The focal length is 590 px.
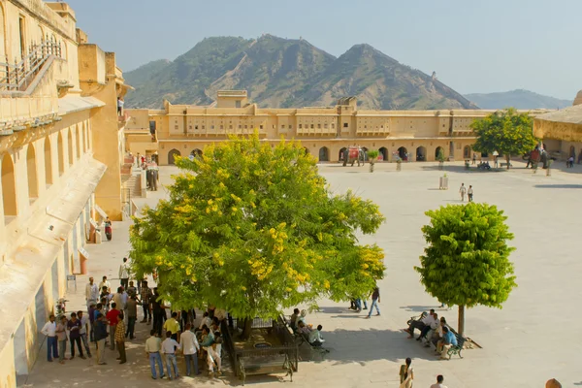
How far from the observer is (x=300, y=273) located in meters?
10.3

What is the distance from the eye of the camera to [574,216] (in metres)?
28.5

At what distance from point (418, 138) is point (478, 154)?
7.54m

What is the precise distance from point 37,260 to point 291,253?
4.38 metres

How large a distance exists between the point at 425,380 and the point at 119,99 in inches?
999

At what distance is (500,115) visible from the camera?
53344 millimetres

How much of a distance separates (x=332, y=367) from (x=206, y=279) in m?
3.20

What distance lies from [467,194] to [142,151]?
2307 cm

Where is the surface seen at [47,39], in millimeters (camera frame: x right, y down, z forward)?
(-6407, -4063, 15383)

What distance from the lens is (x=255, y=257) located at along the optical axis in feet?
33.2

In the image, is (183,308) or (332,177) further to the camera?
(332,177)

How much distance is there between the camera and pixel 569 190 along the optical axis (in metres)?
37.9

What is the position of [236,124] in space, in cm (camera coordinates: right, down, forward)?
(-506, -640, 5403)

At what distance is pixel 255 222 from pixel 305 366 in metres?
3.04

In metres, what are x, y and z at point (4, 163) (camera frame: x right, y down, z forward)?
(-4.66, -0.50, 9.52)

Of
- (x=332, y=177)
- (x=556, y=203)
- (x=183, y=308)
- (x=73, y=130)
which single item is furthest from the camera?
(x=332, y=177)

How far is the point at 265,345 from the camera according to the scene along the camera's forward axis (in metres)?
11.8

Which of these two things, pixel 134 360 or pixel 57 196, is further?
pixel 57 196

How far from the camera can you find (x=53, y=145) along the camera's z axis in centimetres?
1422

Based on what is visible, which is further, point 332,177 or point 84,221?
point 332,177

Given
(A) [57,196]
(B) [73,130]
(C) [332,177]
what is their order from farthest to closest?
(C) [332,177] > (B) [73,130] > (A) [57,196]

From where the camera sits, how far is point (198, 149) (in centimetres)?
5381

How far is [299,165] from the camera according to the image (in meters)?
12.2
